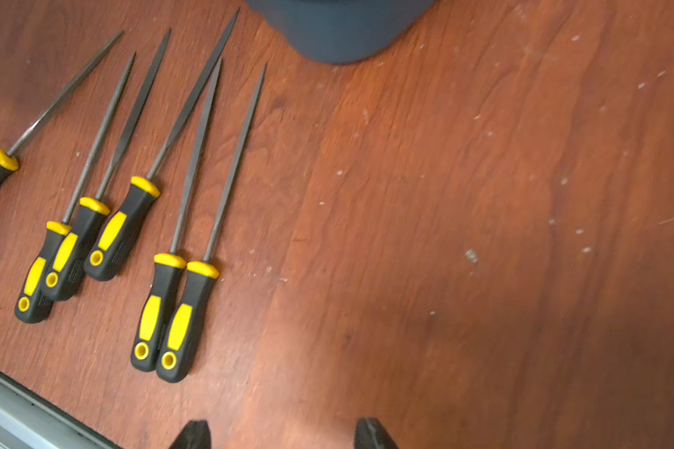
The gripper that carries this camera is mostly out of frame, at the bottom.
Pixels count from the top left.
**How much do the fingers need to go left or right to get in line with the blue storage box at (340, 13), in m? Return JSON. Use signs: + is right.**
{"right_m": 0.021}

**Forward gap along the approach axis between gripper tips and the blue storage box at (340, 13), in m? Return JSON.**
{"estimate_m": 0.109}

